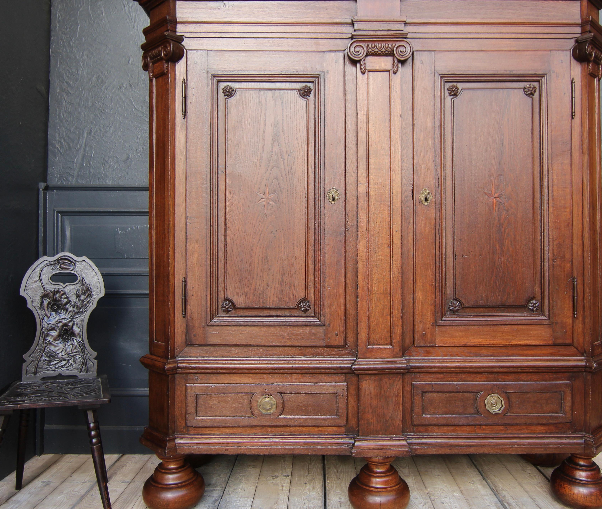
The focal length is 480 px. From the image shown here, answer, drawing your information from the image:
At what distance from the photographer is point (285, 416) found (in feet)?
5.84

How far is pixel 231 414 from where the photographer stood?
70.6 inches

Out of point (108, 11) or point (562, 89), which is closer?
point (562, 89)

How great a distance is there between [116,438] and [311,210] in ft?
5.21

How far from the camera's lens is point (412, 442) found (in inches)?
69.4

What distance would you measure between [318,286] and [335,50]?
2.85ft

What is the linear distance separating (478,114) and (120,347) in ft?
6.51

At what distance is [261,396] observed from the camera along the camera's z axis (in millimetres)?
1785

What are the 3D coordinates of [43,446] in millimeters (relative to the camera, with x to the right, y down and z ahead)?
(-1255, 936, 2480)

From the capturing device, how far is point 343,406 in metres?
1.77

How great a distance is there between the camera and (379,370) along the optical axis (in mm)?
1741

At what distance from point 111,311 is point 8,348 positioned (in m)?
0.45

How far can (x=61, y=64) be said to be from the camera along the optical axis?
2491 millimetres

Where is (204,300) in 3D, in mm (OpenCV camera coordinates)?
(-350, 168, 1796)

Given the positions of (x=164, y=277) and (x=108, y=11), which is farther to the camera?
(x=108, y=11)

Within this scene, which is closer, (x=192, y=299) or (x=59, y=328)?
(x=192, y=299)

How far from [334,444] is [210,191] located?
102 centimetres

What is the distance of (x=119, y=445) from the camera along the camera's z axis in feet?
8.14

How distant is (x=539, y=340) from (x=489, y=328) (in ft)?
0.62

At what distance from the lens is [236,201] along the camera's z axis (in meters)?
1.78

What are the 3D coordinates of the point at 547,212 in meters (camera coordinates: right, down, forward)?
(0.91, -0.15, 1.73)
